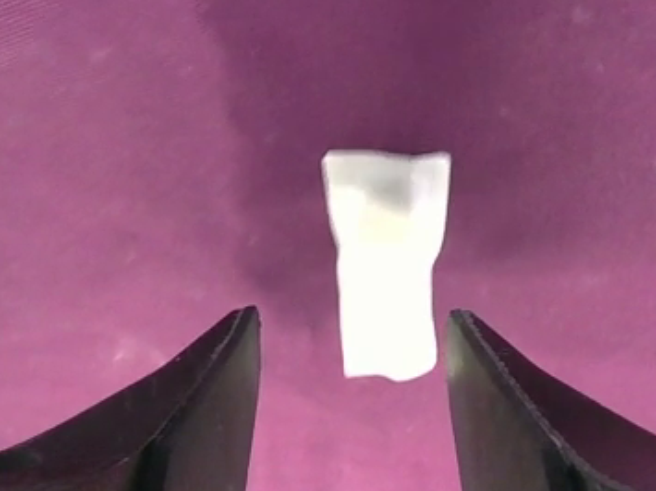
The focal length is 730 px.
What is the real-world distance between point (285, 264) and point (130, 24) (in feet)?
0.206

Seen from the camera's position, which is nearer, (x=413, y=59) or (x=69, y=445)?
(x=69, y=445)

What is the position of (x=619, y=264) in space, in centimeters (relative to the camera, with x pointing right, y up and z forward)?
(6.1, -0.4, 14.8)

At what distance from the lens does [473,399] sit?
0.115 meters

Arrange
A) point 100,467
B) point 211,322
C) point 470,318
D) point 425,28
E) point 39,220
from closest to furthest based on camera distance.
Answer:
point 100,467 → point 425,28 → point 470,318 → point 39,220 → point 211,322

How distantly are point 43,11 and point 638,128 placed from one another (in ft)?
0.330

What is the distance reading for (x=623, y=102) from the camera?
11.7 cm

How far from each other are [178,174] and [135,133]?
1.2 centimetres

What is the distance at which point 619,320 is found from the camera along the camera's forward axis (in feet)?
0.531

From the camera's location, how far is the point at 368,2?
11.0 cm

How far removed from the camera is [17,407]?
23.4 cm

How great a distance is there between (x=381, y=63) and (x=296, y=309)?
7.3 cm

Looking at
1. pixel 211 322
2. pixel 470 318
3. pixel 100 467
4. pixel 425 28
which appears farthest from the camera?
pixel 211 322

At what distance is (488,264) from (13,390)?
15.4 centimetres

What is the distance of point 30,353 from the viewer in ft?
0.676

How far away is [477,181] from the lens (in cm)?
13.5

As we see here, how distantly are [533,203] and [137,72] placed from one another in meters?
0.076

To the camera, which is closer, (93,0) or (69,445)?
(69,445)

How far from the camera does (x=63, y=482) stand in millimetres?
63

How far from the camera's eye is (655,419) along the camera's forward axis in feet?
0.634

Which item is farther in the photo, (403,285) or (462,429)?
(403,285)

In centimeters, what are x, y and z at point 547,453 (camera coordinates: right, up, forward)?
(2.3, -2.2, 7.6)

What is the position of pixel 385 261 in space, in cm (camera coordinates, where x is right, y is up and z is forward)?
(1.2, -0.3, 15.6)
